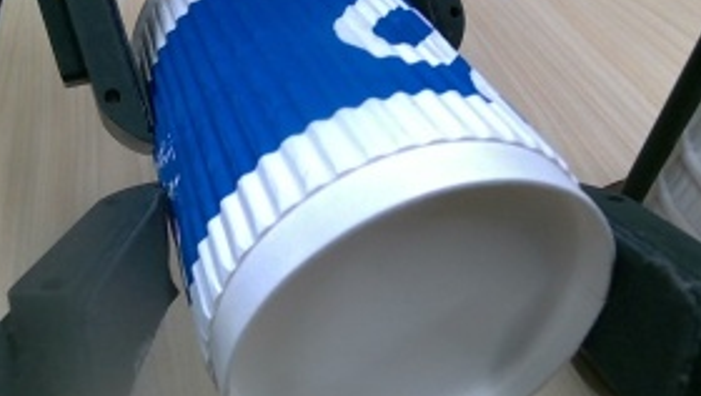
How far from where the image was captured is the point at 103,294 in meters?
0.064

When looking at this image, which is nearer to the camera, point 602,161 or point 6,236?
point 6,236

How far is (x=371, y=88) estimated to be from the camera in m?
0.070

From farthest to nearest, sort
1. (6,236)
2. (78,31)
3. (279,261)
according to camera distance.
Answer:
(6,236) → (78,31) → (279,261)

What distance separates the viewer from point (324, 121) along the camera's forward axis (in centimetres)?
6.6

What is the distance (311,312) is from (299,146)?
0.067 ft

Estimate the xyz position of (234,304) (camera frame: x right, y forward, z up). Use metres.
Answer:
(-0.013, 0.061, -0.012)

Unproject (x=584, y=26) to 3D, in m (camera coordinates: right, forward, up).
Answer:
(0.127, 0.303, 0.094)

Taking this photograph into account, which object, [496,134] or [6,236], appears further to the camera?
[6,236]

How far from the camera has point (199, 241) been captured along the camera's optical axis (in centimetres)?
6.8

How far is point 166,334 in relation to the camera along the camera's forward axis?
0.614ft

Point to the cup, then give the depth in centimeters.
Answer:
[306,96], 7.0 centimeters

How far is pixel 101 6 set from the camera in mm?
96

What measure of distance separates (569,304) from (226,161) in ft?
0.168

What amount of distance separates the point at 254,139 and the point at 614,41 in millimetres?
281

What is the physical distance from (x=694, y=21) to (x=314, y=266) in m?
0.324

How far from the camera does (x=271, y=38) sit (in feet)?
0.263

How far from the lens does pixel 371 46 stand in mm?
77
